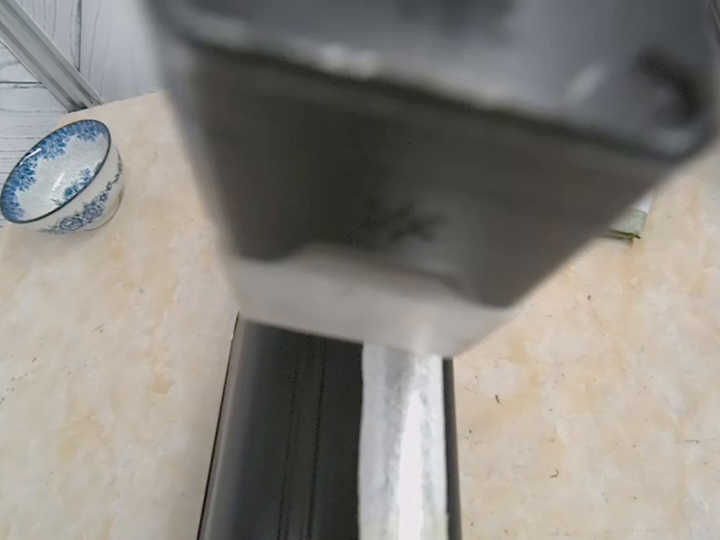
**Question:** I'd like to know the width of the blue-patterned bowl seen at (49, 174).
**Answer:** 0.119m

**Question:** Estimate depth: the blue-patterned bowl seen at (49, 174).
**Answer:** 0.509m

